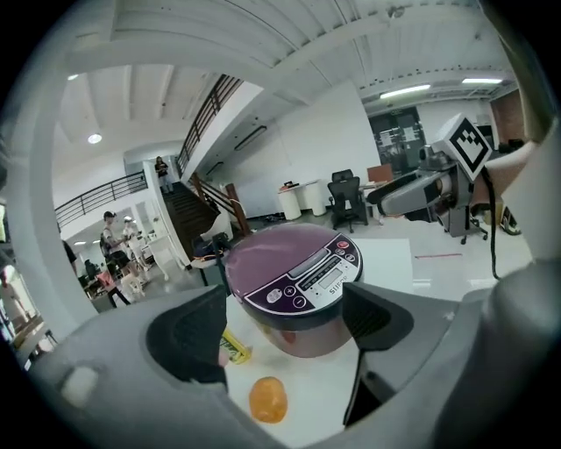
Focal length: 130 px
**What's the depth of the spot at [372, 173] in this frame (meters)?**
It's about 2.127 m away.

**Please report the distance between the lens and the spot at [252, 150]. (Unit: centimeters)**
Maybe 358.1 cm.

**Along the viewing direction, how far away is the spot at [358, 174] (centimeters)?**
Estimated at 233.1 cm.

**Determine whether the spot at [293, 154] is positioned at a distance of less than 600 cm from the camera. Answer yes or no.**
yes

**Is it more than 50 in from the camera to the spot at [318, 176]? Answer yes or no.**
yes

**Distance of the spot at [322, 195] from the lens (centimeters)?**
Roughly 275.8 cm from the viewpoint.

